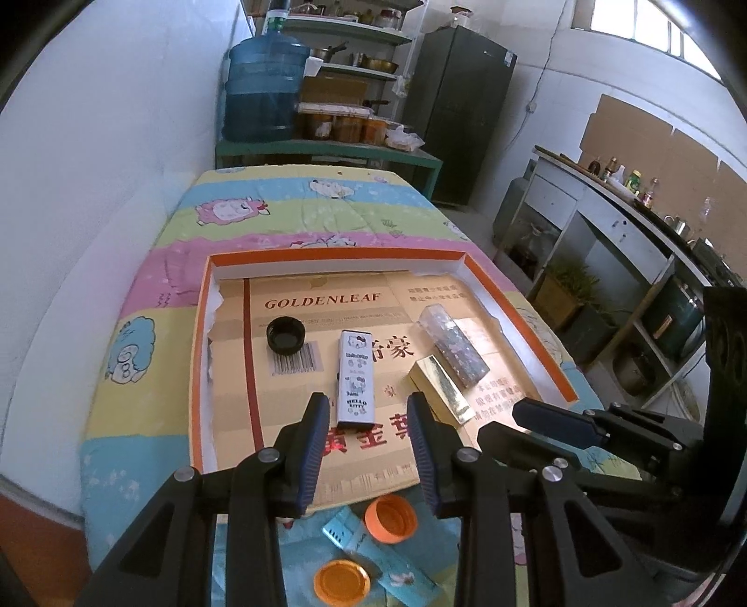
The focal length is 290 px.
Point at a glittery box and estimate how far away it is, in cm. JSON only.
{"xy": [453, 346], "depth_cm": 23.8}
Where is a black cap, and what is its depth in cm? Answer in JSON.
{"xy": [286, 334], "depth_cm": 21.8}
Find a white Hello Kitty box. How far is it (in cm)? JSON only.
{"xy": [356, 378], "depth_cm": 20.1}
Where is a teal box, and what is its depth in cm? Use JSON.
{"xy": [374, 556], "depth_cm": 12.3}
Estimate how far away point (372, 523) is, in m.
0.131
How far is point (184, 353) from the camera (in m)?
0.198
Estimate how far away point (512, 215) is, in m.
1.466
